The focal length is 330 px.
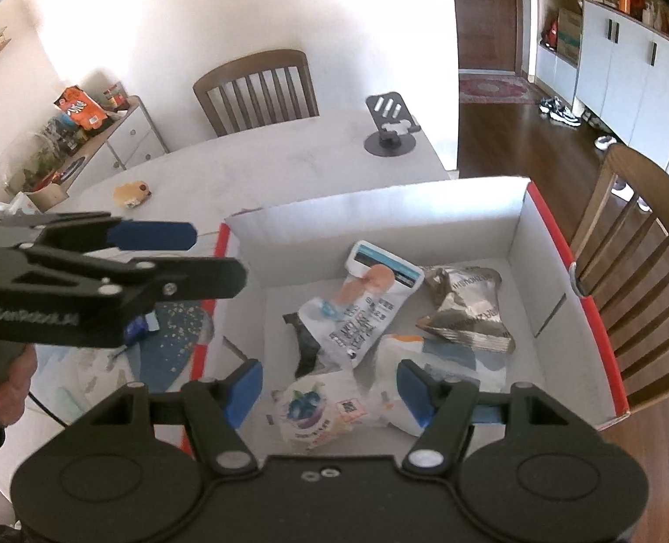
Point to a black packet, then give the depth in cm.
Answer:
(306, 341), 27.1 cm

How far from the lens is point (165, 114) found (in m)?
1.09

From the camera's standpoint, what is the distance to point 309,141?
0.51m

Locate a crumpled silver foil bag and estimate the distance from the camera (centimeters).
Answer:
[465, 306], 25.2 centimeters

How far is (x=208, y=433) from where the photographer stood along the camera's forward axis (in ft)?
0.20

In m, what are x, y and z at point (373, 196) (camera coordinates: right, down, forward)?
(0.031, -0.061, 0.258)

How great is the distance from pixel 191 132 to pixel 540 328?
4.540 feet

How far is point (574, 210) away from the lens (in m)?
1.25

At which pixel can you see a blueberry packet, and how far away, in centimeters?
(312, 411), 21.7 centimeters

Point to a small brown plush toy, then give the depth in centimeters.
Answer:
(133,193), 49.1 centimeters

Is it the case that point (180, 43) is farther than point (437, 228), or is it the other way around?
point (180, 43)

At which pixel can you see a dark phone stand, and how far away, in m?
(391, 131), 0.424 m

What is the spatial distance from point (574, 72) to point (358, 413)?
236.0cm

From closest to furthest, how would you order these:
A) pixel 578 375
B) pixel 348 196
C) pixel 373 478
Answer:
pixel 373 478
pixel 578 375
pixel 348 196

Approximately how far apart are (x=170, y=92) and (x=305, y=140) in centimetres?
91.3

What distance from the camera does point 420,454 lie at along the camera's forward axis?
56mm

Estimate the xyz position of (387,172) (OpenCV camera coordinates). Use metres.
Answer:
(0.072, -0.138, 0.437)

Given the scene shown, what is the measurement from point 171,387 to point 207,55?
1.12 metres

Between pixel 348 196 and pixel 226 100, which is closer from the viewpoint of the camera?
pixel 348 196

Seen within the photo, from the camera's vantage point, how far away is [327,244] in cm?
29.9

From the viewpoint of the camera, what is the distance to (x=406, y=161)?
446mm

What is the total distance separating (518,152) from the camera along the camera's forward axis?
152.1cm
